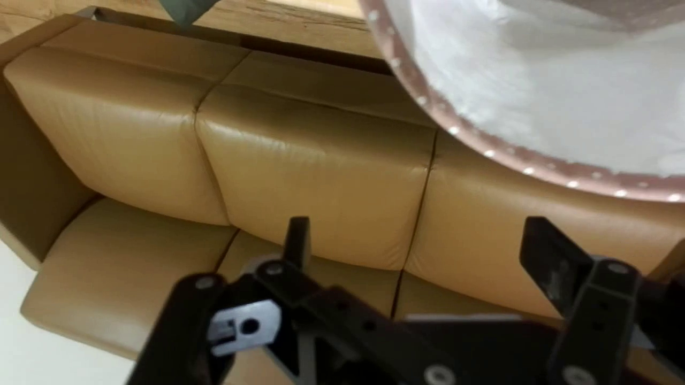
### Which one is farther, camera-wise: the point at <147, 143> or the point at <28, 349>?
the point at <28, 349>

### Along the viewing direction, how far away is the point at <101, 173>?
128.9 centimeters

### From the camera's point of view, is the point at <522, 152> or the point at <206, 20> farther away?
the point at <206, 20>

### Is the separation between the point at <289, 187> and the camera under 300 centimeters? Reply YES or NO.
YES

